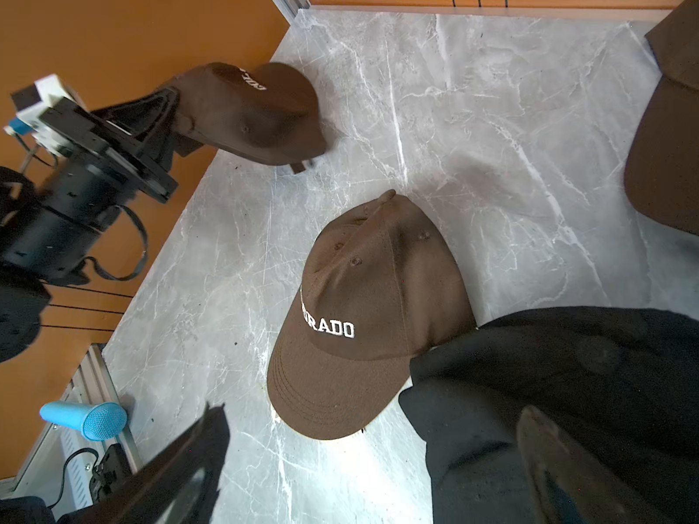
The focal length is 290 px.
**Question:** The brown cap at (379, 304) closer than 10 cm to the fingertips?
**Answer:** Nope

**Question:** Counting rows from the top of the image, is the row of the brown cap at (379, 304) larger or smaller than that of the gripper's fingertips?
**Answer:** Smaller

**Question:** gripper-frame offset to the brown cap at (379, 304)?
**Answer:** 0.5 cm right / 6.1 cm down / 14.8 cm forward

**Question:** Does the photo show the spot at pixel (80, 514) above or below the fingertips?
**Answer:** Below

